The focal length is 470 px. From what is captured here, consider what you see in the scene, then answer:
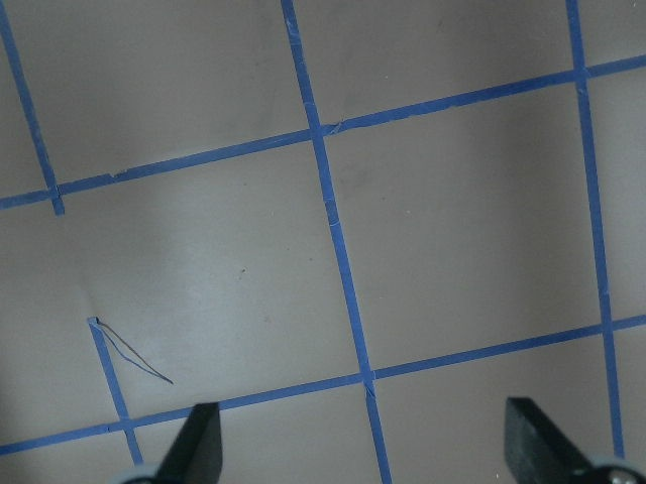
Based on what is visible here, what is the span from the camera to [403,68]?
1.346 feet

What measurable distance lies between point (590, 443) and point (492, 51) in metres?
0.399

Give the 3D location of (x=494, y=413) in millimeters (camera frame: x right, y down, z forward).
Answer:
(169, 173, 471)

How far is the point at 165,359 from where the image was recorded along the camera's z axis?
458mm

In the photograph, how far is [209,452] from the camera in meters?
0.132

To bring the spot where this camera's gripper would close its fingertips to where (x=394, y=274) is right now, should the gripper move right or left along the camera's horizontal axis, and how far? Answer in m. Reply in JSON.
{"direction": "right", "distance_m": 0.053}

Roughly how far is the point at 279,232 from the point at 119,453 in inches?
11.10

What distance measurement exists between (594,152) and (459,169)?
0.122 meters

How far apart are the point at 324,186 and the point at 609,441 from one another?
1.280 feet

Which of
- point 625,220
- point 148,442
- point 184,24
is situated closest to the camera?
point 184,24

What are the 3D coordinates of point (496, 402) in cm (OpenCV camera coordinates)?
(17.1, 16.1, 46.9)

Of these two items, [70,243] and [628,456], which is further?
[628,456]

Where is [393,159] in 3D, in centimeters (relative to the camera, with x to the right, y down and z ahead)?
(6.1, -7.4, 42.4)

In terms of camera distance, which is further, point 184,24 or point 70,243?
point 70,243

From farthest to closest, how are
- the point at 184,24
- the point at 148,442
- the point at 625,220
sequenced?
the point at 148,442 → the point at 625,220 → the point at 184,24

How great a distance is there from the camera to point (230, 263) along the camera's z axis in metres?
0.441

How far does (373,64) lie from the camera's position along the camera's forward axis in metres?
0.410

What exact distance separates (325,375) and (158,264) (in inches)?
7.57

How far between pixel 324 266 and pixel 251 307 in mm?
80

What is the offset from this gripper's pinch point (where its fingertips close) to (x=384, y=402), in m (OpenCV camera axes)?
(0.047, 0.103, 0.308)

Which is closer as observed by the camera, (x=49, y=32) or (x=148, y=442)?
(x=49, y=32)

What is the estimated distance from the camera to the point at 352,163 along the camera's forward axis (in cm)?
42.5

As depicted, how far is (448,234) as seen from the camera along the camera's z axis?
43.7 centimetres

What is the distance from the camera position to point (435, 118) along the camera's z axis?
0.418 metres

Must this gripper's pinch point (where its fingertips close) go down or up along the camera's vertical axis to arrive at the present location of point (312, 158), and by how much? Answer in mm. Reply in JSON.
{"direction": "up", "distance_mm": 133}

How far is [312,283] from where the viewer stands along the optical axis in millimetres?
445

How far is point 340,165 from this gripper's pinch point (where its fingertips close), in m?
0.294
